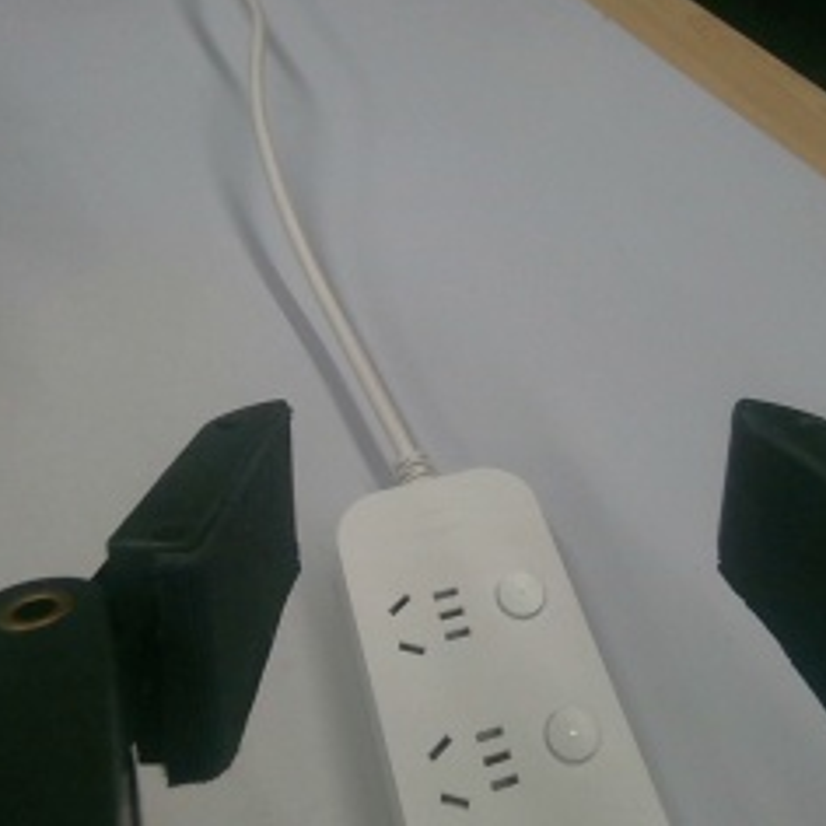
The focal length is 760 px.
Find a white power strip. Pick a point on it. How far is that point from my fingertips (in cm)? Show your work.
Where the fingertips would meet: pixel (485, 464), depth ≈ 11.2 cm
White power strip: pixel (512, 747), depth ≈ 20.2 cm
Forward = object depth - fingertip depth = 20.2 - 11.2 = 9.0 cm
Right of the fingertips ≈ 1.5 cm
Down from the fingertips ≈ 8.2 cm
Total distance = sqrt(forward^2 + right^2 + down^2) = sqrt(9.0^2 + 1.5^2 + 8.2^2) = 12.3 cm
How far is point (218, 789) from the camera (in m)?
0.221
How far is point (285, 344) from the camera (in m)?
0.314
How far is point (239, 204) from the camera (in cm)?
36.0
